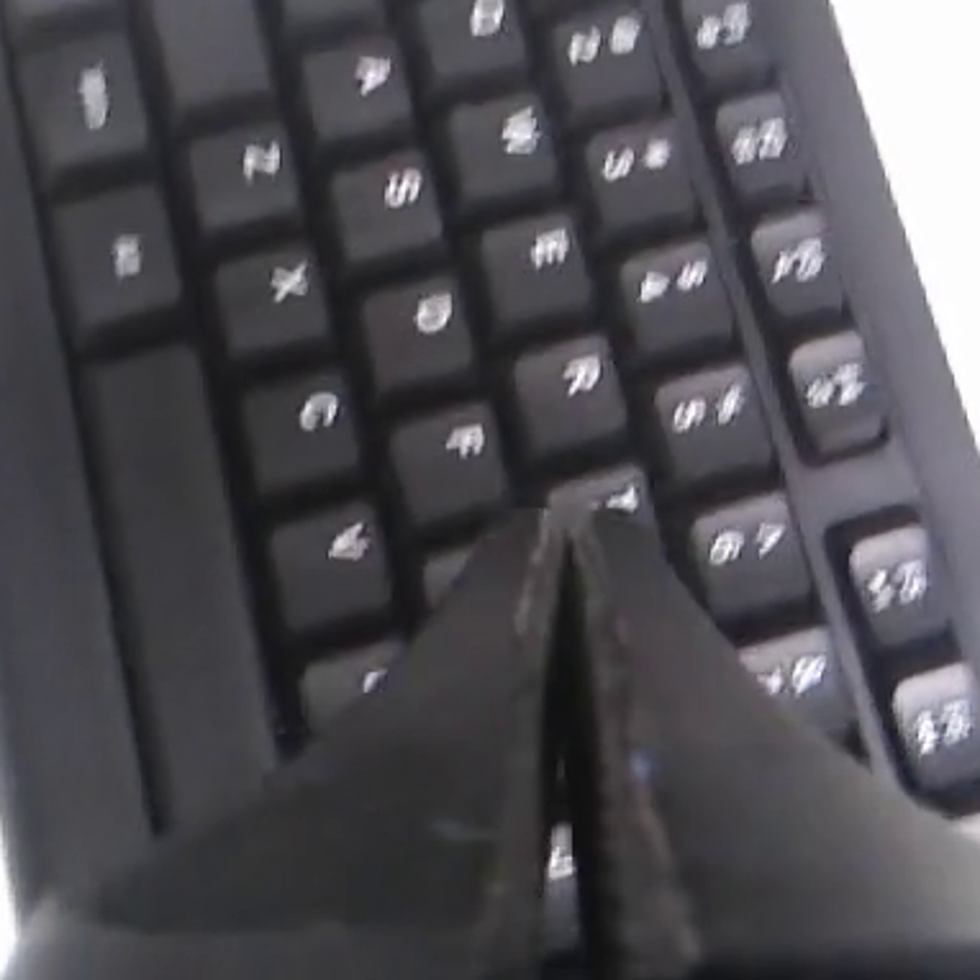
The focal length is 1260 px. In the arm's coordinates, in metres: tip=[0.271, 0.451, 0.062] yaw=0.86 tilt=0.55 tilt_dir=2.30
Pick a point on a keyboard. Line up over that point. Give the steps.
Keyboard: pixel (401, 170)
Going straight down, the gripper lands at: (508, 623)
Offset right in the image ≈ -0.018 m
Offset up in the image ≈ 0.066 m
Image right, in the arm's axes = (cos(yaw), sin(yaw)) = (cos(0.86), sin(0.86)) = (0.652, 0.758)
Image up, in the arm's axes = (-sin(yaw), cos(yaw)) = (-0.758, 0.652)
Move = offset right × image right + offset up × image up = -0.018 × (0.652, 0.758) + 0.066 × (-0.758, 0.652) = (-0.062, 0.029) m
Target = tip + move = (0.271, 0.451) + (-0.062, 0.029) = (0.209, 0.480) m
Length of the move = √((-0.062)² + 0.029²) = 0.068 m
Lined up already (within 0.02 m)? 0.068 ≥ 0.02, so no
